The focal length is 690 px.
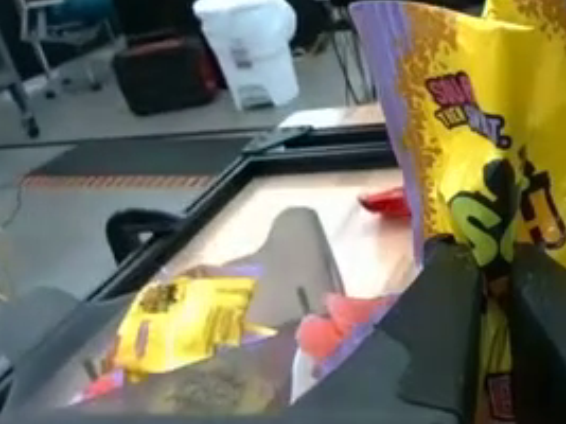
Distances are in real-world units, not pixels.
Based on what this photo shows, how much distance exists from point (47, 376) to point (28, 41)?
4662mm

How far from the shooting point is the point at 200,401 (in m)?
0.35

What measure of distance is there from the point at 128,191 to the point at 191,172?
29.9 centimetres

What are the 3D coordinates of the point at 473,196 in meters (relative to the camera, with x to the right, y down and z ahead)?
(0.027, -0.002, 0.096)

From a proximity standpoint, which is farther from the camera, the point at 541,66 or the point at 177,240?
the point at 177,240

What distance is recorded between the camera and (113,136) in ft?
13.65

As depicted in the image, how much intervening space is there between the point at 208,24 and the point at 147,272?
3.29 metres

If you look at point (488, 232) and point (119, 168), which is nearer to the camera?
point (488, 232)

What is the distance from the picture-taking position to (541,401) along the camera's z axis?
7.4 centimetres

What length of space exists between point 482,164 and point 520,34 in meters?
0.02

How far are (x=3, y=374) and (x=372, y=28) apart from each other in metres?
0.38

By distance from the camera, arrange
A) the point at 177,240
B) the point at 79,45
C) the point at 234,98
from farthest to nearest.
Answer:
the point at 79,45 > the point at 234,98 > the point at 177,240

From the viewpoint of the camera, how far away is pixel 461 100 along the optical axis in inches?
3.92

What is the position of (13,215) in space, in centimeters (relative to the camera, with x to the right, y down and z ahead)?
(-121.0, 0.2, 348.9)

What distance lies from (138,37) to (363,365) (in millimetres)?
4484

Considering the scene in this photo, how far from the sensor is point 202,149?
3.56m

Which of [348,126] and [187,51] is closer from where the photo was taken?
[348,126]

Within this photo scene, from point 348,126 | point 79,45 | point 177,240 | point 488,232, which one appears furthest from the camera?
point 79,45

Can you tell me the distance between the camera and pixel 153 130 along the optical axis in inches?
160.30

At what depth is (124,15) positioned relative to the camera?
4314mm

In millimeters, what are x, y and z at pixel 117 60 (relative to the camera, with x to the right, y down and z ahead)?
(-919, -873, 4119)

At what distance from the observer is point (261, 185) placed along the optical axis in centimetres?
71.6

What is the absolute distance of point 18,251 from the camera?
3087mm
